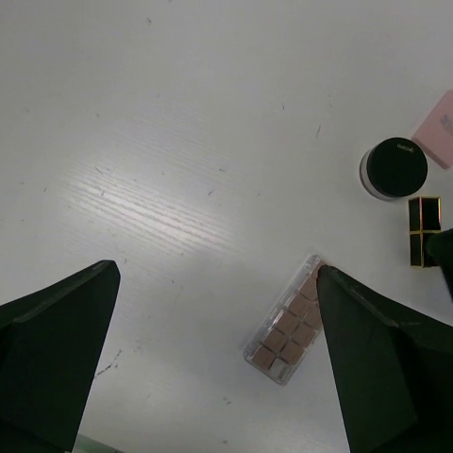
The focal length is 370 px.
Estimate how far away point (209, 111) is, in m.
0.390
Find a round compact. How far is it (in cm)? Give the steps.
Pixel: (394, 167)
Edges: (364, 184), (424, 154)
Size in the image = sqrt((424 - 364)^2 + (184 - 154)^2) = 67 px
Physical size: about 6.7 cm
Depth = focal length * physical size / size in the image = 370 * 6.7 / 67 = 37.0 cm
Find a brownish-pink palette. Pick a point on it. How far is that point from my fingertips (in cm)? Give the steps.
Where the fingertips would meet: pixel (215, 271), depth: about 14.9 cm
Brownish-pink palette: pixel (277, 349), depth: about 36.8 cm
Ahead = object depth - fingertip depth = 36.8 - 14.9 = 21.9 cm
Right of the fingertips: about 5.3 cm
Down from the fingertips: about 10.2 cm
Total distance = sqrt(ahead^2 + right^2 + down^2) = sqrt(21.9^2 + 5.3^2 + 10.2^2) = 24.7 cm
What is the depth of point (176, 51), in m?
0.392
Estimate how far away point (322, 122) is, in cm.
40.0
